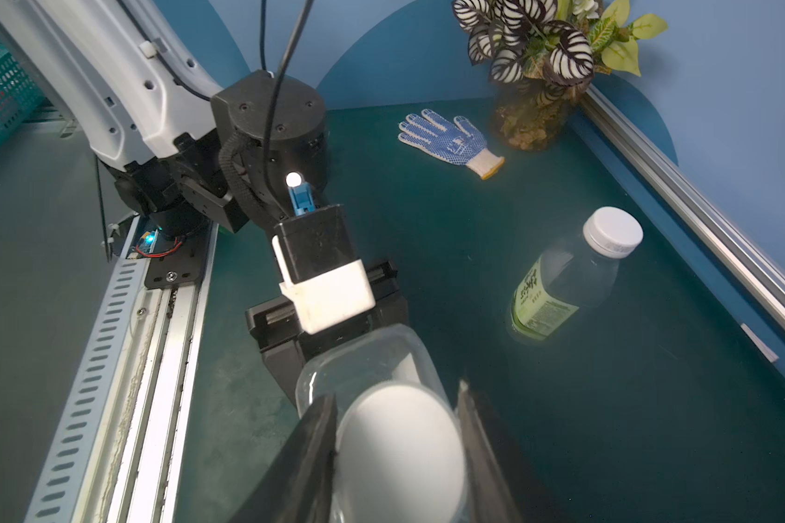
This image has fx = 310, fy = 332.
**Question:** If you stuck a marker halfway between the white bottle cap at (x=613, y=232) and the blue-dotted work glove, which side of the marker would the blue-dotted work glove be on, left or right?
**Answer:** left

**Question:** If a sheet slid horizontally across the camera's lens and covered the white bottle cap at (x=613, y=232) before the blue-dotted work glove, which side did it come in from, right or left?
**Answer:** right

**Question:** If a marble started at the potted plant and rolled straight toward the left edge of the photo, would it cross the photo's centre line?
**Answer:** yes

**Question:** Does `assert z(the white bottle cap at (x=613, y=232)) >= z(the blue-dotted work glove)` pass, with z the distance along the camera's optical axis?
**Answer:** no

**Question:** If a flash went off at the camera, which object would its light reach last, the white bottle cap at (x=613, y=232) or the potted plant?
**Answer:** the potted plant

**Question:** If this photo were rotated a quarter turn clockwise, which part would the potted plant end up in, bottom or top?
**Answer:** bottom

